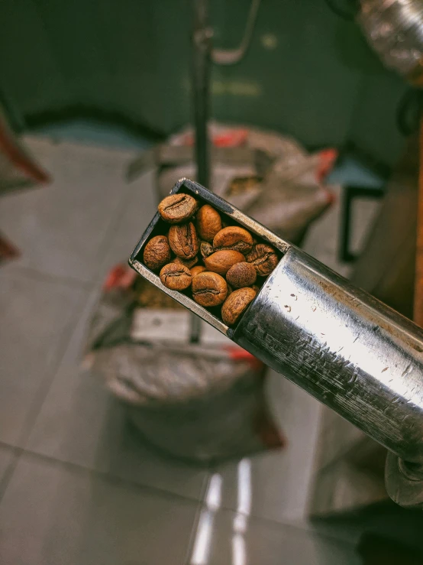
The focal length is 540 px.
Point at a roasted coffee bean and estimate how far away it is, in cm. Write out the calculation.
Location: (177, 208)
Edge pixels: (159, 212), (196, 202)
Size in pixels = √((196 - 159)² + (212 - 202)²) = 38 px
Physical size ≈ 1.0 cm
Distance from the camera = focal length · physical size / size in pixels = 540 · 1.0 / 38 = 14.2 cm
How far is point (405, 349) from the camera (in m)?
0.145
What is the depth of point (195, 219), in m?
0.152
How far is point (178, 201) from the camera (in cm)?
14.7
